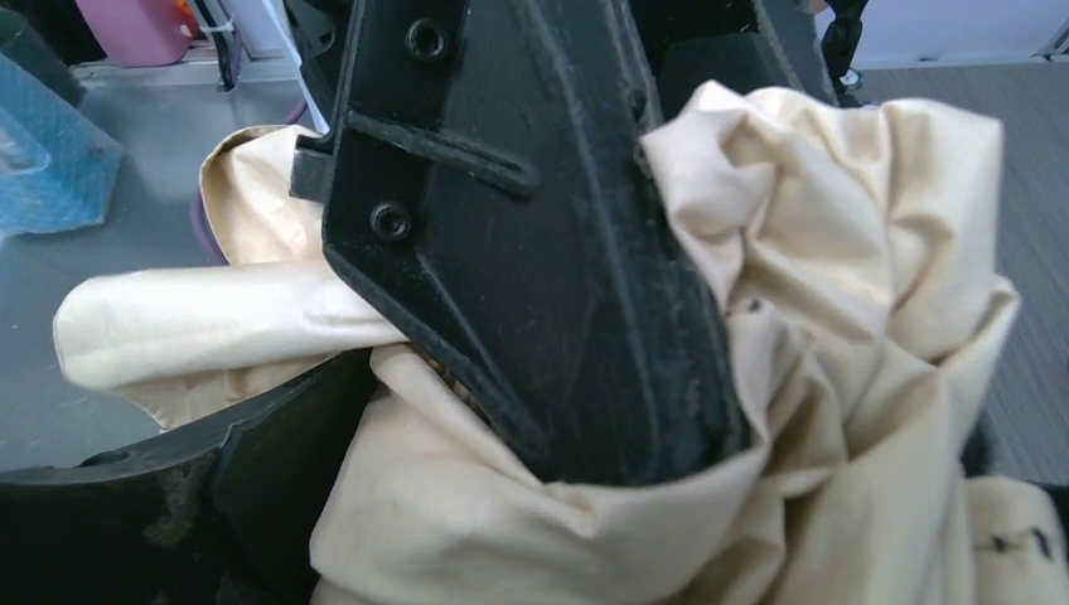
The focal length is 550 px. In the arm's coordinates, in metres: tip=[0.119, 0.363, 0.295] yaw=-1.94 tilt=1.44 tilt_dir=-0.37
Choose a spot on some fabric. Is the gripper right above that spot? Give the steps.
Fabric: at (833, 202)
Where the gripper would land: (526, 365)
Error right in the picture ~ 0.036 m
Error up in the picture ~ -0.025 m, ignoring height (the point only appears above the landing spot because of the viewpoint)
Picture right, in the arm's axes = (cos(yaw), sin(yaw)) = (cos(-1.94), sin(-1.94)) = (-0.361, -0.933)
Picture up, in the arm's axes = (-sin(yaw), cos(yaw)) = (0.933, -0.361)
Move = error right * picture right + error up * picture up = 0.036 * (-0.361, -0.933) + (-0.025) * (0.933, -0.361) = (-0.036, -0.025) m
Goal = tip + move = (0.119, 0.363) + (-0.036, -0.025) = (0.083, 0.338) m
Length of the move = sqrt((-0.036)**2 + (-0.025)**2) = 0.044 m
Lined up (within 0.02 m)? 0.044 >= 0.02, so no
